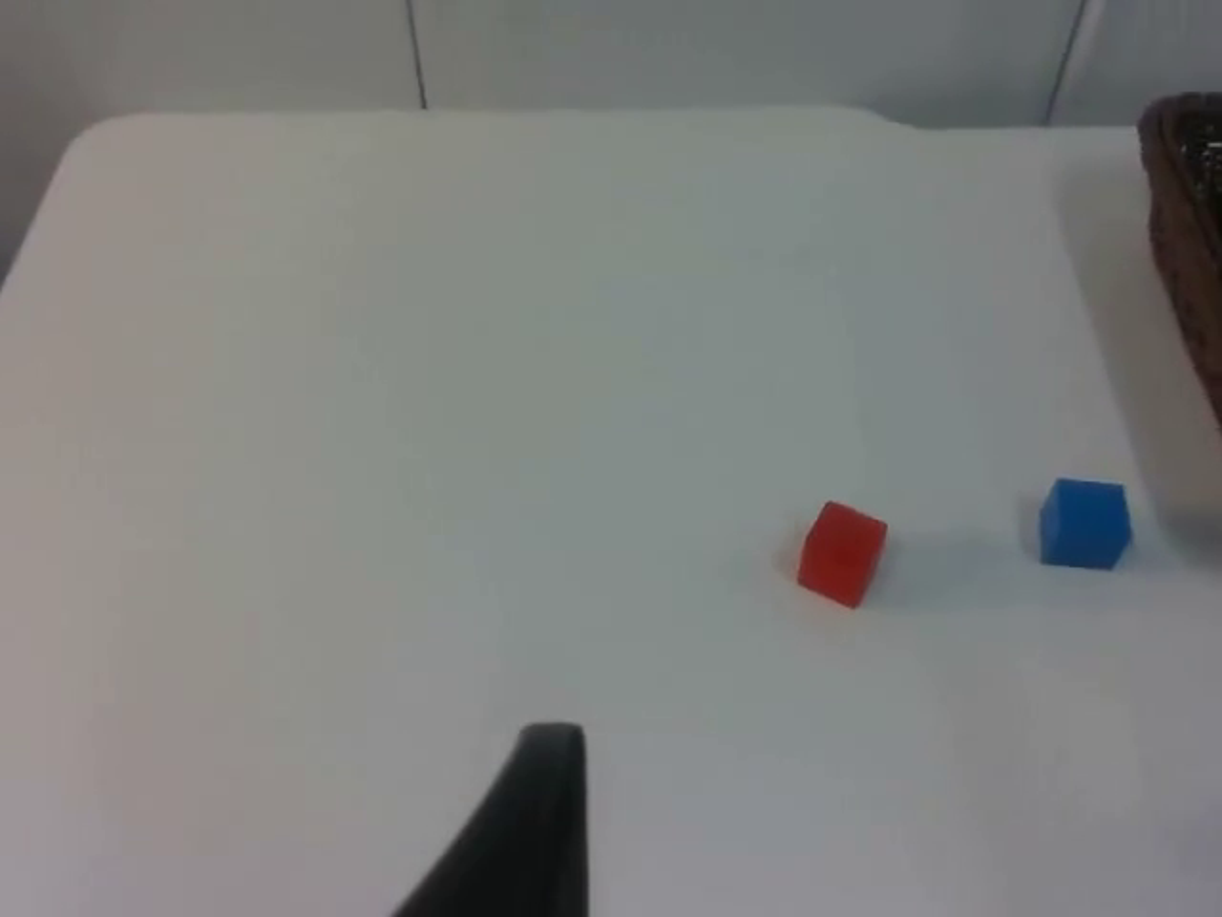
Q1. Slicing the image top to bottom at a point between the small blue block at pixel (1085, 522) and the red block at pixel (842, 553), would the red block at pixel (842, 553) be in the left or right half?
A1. left

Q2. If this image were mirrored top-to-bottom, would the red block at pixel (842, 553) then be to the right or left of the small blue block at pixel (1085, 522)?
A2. left

